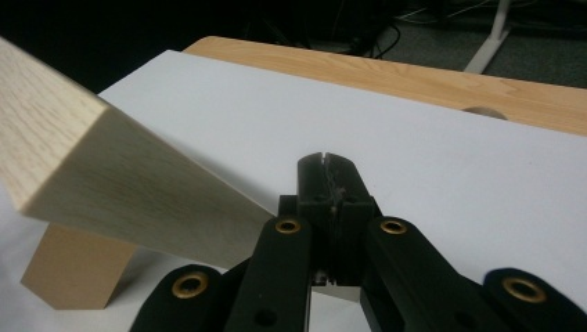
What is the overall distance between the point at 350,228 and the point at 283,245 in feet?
0.073

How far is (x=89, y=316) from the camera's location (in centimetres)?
23.7

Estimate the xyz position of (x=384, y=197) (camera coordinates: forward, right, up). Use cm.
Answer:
(25.4, 7.7, -2.7)

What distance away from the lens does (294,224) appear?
74mm

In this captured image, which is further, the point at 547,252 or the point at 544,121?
the point at 544,121

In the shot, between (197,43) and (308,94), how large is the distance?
14.22 inches

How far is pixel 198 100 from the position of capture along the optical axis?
42.9 centimetres

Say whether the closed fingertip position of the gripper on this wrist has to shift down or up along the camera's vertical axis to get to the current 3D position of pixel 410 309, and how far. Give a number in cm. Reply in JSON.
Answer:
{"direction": "down", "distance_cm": 1.8}

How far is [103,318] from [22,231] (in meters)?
0.173

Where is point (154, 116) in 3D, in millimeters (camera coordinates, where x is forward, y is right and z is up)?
(423, -196, 69)

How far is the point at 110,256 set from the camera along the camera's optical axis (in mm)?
207

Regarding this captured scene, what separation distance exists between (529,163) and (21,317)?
440 mm

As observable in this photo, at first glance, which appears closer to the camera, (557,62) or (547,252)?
(547,252)

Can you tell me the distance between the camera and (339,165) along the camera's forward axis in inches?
4.23

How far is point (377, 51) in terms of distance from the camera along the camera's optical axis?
5.276 ft

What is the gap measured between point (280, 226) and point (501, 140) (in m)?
0.275

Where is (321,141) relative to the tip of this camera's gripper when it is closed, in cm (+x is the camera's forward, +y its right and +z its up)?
(20.4, 2.1, 3.2)

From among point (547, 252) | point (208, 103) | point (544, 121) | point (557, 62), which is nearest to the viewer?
point (547, 252)

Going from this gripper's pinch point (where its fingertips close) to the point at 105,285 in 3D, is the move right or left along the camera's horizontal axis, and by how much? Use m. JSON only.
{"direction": "left", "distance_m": 0.148}

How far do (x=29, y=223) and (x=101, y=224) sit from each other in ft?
1.193

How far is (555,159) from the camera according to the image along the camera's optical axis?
243 mm

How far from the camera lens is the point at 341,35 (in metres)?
1.647

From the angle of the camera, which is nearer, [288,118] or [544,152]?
[544,152]

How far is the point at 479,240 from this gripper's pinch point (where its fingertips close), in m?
0.166

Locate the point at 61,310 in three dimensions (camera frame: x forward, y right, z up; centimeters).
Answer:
(24.5, -19.0, -11.9)

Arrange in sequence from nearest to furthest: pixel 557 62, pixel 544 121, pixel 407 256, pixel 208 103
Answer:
1. pixel 407 256
2. pixel 544 121
3. pixel 208 103
4. pixel 557 62

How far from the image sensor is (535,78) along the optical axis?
1216 millimetres
